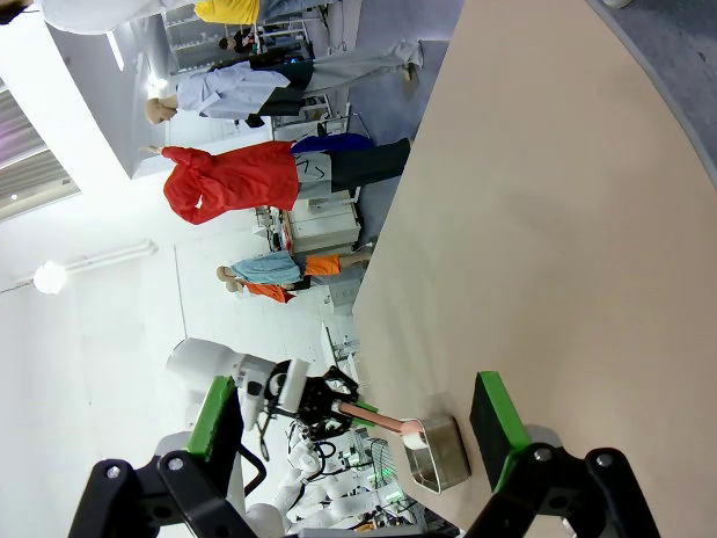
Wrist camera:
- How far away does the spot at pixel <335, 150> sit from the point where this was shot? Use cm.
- 254.4 cm
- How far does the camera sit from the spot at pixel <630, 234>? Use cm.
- 23.1 cm
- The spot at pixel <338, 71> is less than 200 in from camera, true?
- yes
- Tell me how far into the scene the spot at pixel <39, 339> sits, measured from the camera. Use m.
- 4.022 m
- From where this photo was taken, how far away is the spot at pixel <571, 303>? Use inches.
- 12.0 in
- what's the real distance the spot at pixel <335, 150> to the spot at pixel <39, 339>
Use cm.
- 430.1 cm
